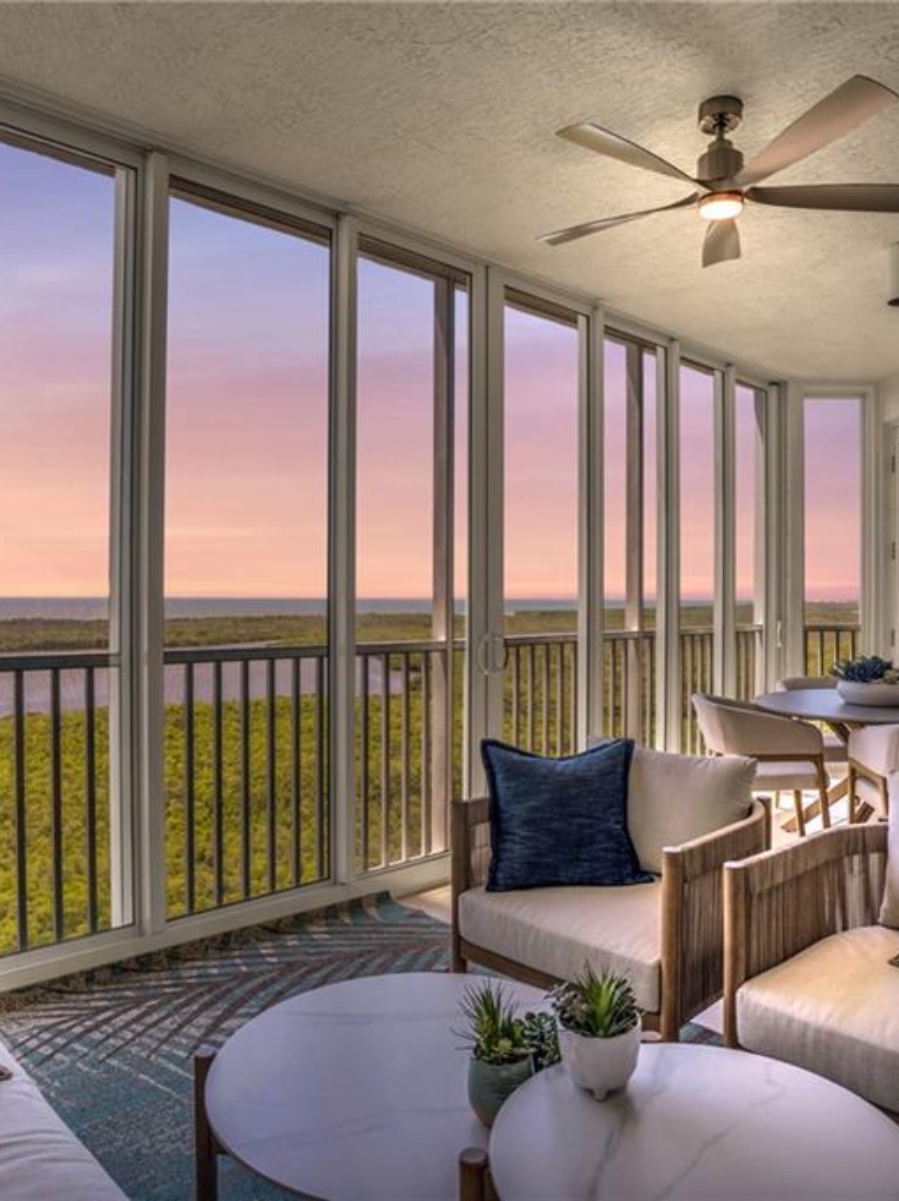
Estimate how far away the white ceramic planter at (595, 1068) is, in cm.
150.5
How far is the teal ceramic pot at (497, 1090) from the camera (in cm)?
152.4
